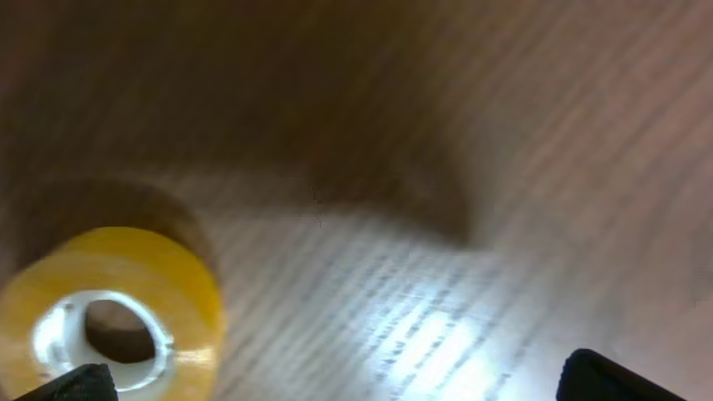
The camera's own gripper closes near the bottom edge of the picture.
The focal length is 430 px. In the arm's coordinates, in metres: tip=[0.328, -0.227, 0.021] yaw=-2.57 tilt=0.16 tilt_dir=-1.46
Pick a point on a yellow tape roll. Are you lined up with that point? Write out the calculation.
Yellow tape roll: pixel (124, 265)
Spot straight below the gripper: (311, 324)
Gap right in the image ≈ -0.045 m
Gap up in the image ≈ 0.025 m
Image right, in the arm's axes = (cos(yaw), sin(yaw)) = (cos(-2.57), sin(-2.57)) = (-0.841, -0.541)
Image up, in the arm's axes = (-sin(yaw), cos(yaw)) = (0.541, -0.841)
Move = gap right × image right + gap up × image up = -0.045 × (-0.841, -0.541) + 0.025 × (0.541, -0.841) = (0.051, 0.003) m
New position = tip + move = (0.328, -0.227) + (0.051, 0.003) = (0.379, -0.224) m
Length of the move = √(0.051² + 0.003²) = 0.051 m
Lined up (within 0.02 m)? 0.051 ≥ 0.02, so no
